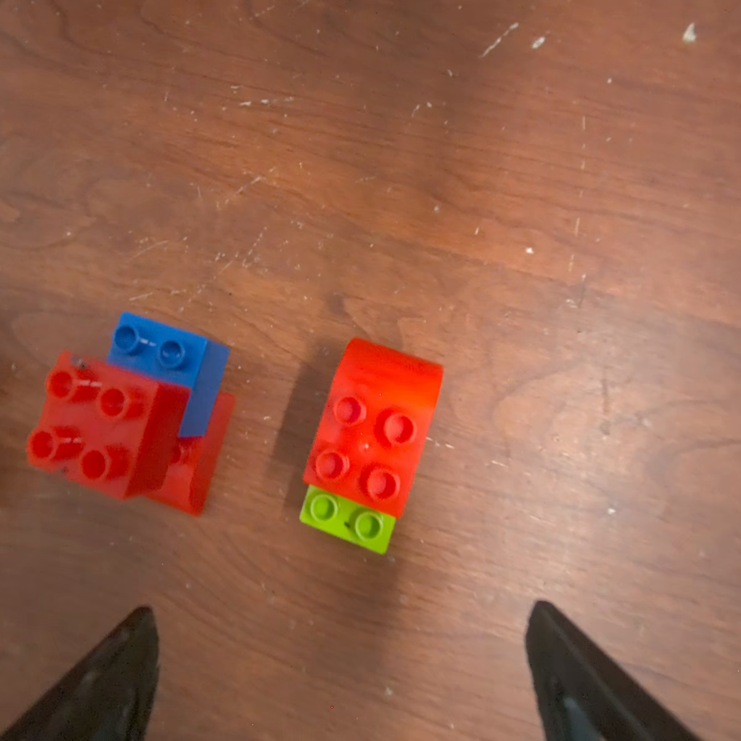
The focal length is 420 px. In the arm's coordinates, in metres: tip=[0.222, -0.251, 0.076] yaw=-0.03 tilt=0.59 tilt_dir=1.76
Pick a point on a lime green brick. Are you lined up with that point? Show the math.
Lime green brick: pixel (333, 513)
Going straight down, the gripper lands at: (367, 551)
Gap right in the picture ≈ -0.011 m
Gap up in the picture ≈ 0.013 m
Picture right, in the arm's axes = (cos(yaw), sin(yaw)) = (cos(-0.03), sin(-0.03)) = (1.000, -0.030)
Picture up, in the arm's axes = (-sin(yaw), cos(yaw)) = (0.030, 1.000)
Move = gap right × picture right + gap up × picture up = -0.011 × (1.000, -0.030) + 0.013 × (0.030, 1.000) = (-0.011, 0.013) m
New position = tip + move = (0.222, -0.251) + (-0.011, 0.013) = (0.211, -0.238) m
Length of the move = √((-0.011)² + 0.013²) = 0.017 m
Lined up (within 0.02 m)? 0.017 < 0.02, so yes
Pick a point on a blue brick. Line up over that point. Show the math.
Blue brick: pixel (155, 351)
Going straight down, the gripper lands at: (367, 551)
Gap right in the picture ≈ -0.065 m
Gap up in the picture ≈ 0.063 m
Picture right, in the arm's axes = (cos(yaw), sin(yaw)) = (cos(-0.03), sin(-0.03)) = (1.000, -0.030)
Picture up, in the arm's axes = (-sin(yaw), cos(yaw)) = (0.030, 1.000)
Move = gap right × picture right + gap up × picture up = -0.065 × (1.000, -0.030) + 0.063 × (0.030, 1.000) = (-0.063, 0.065) m
New position = tip + move = (0.222, -0.251) + (-0.063, 0.065) = (0.159, -0.186) m
Length of the move = √((-0.063)² + 0.065²) = 0.091 m
Lined up before moving (within 0.02 m)? 0.091 ≥ 0.02, so no
